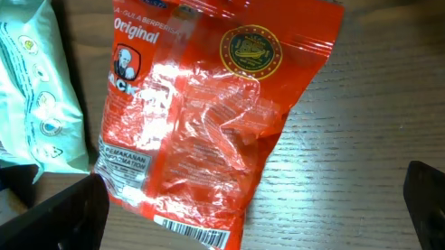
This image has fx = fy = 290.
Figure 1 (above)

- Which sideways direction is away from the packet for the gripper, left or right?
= right
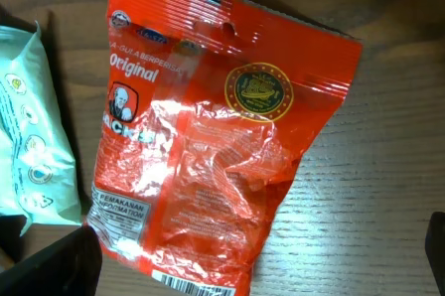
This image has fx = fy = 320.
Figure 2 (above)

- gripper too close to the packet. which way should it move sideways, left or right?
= right
